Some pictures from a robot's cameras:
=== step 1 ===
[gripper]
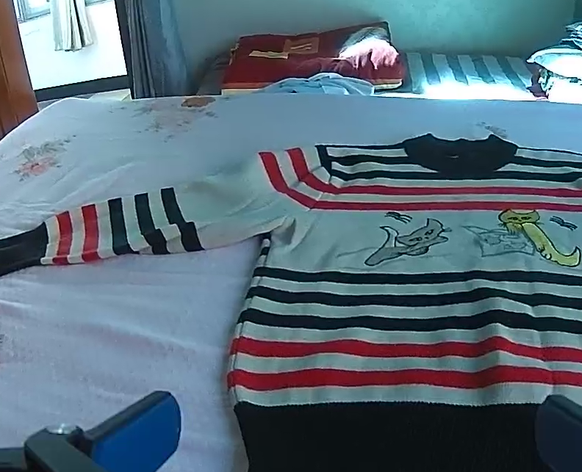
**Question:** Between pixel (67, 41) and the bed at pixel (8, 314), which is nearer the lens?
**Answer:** the bed at pixel (8, 314)

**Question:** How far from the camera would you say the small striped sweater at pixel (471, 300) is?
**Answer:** 491 millimeters

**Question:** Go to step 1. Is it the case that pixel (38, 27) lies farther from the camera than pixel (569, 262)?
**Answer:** yes

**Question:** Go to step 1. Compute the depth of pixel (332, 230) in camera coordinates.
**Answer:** 619 millimeters

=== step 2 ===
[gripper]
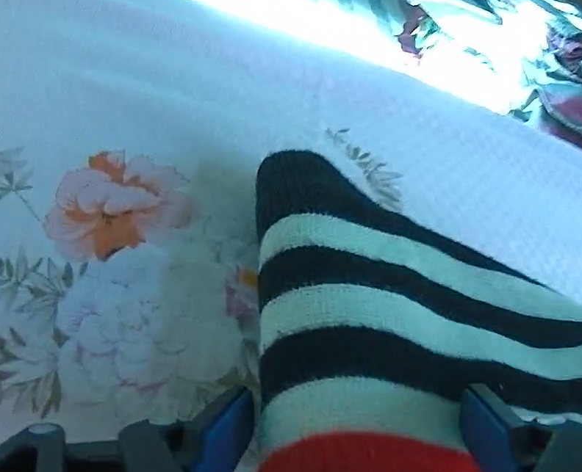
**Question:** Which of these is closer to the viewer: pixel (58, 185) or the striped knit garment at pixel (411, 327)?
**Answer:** the striped knit garment at pixel (411, 327)

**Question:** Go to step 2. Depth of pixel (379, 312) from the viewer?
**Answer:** 160 millimeters

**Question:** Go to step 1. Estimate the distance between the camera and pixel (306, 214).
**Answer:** 643 millimeters

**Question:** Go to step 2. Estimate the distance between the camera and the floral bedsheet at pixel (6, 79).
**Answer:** 255 millimeters

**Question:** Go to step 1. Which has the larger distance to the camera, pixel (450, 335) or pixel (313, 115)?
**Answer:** pixel (313, 115)

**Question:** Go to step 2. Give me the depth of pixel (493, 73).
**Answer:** 973 millimeters

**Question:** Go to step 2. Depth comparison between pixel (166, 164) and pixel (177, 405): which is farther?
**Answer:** pixel (166, 164)

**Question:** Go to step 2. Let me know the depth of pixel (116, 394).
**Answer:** 169 millimeters

